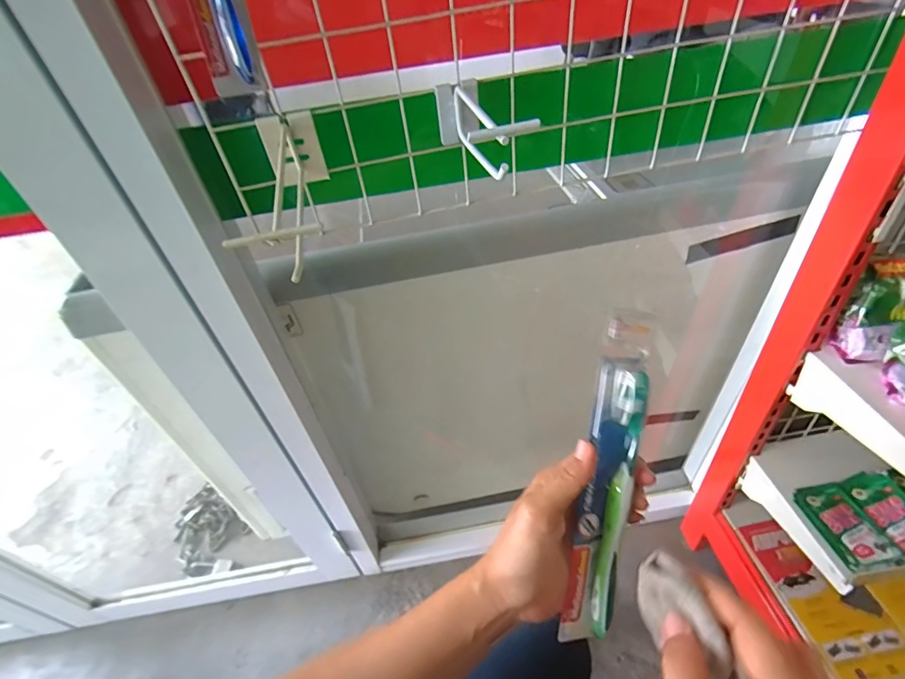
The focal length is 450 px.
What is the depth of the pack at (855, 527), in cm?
69.5
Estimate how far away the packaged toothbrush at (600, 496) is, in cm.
30.4
